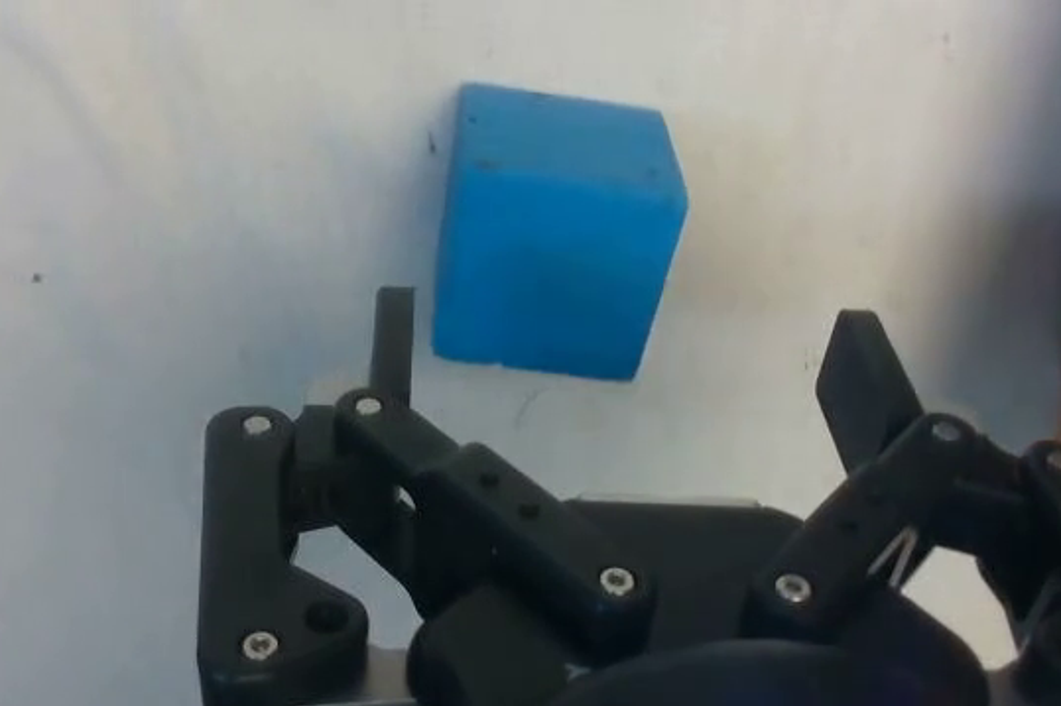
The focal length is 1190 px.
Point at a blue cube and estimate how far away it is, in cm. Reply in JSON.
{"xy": [567, 201], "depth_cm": 25.9}
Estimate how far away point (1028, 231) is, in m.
0.319
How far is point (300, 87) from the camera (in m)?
0.294
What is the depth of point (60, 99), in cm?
29.5
